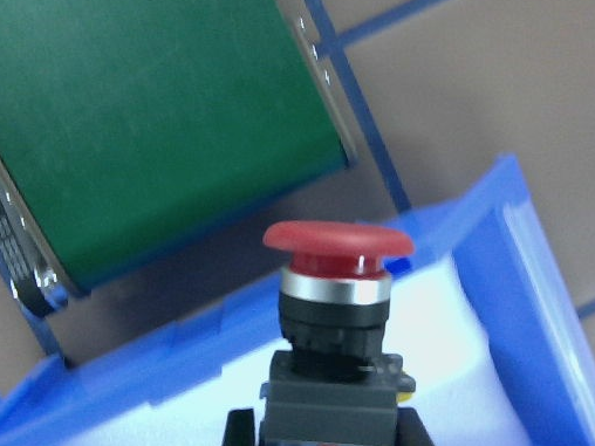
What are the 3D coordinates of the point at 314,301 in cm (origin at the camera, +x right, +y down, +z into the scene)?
(0.4, 2.0, 13.6)

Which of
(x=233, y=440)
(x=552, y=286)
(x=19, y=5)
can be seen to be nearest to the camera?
(x=233, y=440)

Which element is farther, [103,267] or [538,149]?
[538,149]

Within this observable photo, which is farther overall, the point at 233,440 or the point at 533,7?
the point at 533,7

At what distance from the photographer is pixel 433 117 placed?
0.354m

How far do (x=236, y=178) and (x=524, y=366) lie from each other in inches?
8.11

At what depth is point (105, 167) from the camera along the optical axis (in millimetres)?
260

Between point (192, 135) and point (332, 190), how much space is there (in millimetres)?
113

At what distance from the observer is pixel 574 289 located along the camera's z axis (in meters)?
0.375

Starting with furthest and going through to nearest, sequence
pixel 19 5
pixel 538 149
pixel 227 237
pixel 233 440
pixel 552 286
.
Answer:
1. pixel 538 149
2. pixel 227 237
3. pixel 552 286
4. pixel 19 5
5. pixel 233 440

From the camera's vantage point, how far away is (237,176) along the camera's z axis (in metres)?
0.269

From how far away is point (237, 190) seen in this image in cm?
26.9

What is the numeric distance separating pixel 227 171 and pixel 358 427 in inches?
6.37

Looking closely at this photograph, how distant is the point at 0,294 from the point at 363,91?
25.7 centimetres

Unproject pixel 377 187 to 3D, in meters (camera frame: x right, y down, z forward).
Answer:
(0.051, -0.022, 0.352)

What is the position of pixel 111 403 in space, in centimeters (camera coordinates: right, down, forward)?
(-7.1, 6.9, 20.5)

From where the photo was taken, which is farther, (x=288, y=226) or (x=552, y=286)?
(x=552, y=286)

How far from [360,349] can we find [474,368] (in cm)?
24.1

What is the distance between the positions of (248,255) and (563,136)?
222mm

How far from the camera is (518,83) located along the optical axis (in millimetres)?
360

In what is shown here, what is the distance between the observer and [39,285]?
0.262 m

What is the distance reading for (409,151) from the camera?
13.92 inches

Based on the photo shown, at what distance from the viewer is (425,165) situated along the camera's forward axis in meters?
0.356
